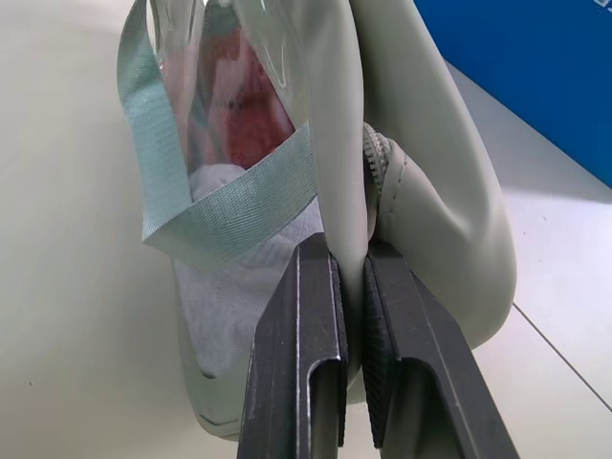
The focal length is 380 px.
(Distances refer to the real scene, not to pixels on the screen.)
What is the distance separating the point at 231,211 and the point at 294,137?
3.6 cm

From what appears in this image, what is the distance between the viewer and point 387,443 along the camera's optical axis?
0.07m

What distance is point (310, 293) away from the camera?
6.6cm

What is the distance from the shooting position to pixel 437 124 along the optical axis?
0.09m

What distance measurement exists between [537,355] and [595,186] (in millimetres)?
171

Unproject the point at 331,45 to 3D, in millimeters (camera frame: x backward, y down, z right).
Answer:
(-88, -43, 7)

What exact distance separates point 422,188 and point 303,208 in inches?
1.93

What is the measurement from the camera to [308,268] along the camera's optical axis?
0.236ft

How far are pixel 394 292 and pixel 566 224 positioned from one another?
28.3 centimetres

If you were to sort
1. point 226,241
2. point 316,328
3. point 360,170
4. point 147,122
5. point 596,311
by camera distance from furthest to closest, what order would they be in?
point 596,311
point 147,122
point 226,241
point 360,170
point 316,328

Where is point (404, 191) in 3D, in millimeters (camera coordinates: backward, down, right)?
(-83, -8, 23)

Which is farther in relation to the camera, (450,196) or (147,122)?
(147,122)

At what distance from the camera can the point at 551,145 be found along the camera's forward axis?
0.33 meters

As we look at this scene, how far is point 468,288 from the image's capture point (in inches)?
3.25

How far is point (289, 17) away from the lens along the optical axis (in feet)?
0.33

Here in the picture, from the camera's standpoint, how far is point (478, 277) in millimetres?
82

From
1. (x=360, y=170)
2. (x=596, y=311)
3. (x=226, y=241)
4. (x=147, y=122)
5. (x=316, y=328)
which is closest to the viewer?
(x=316, y=328)

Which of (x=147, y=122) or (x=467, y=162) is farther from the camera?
(x=147, y=122)

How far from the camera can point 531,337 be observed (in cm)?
22.7

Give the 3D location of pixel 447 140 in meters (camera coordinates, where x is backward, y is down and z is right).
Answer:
(-0.089, -0.021, 0.034)

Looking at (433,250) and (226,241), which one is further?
(226,241)

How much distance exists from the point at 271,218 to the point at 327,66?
2.09 inches

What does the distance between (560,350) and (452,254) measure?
0.658ft
